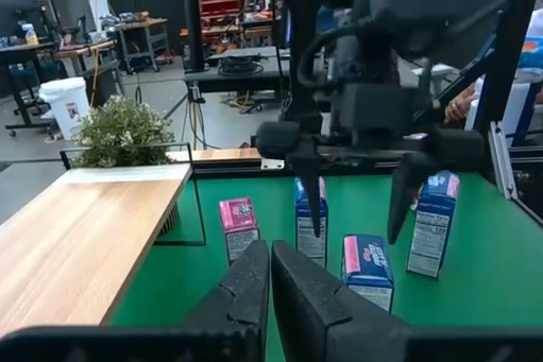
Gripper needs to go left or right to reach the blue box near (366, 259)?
Right.
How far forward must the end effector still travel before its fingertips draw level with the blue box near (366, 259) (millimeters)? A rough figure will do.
188 millimetres.
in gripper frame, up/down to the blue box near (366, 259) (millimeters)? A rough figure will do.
Down 113 millimetres.
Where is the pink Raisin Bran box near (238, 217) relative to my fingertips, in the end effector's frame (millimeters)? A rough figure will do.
Left 10 millimetres, down 111 millimetres, forward 282 millimetres.
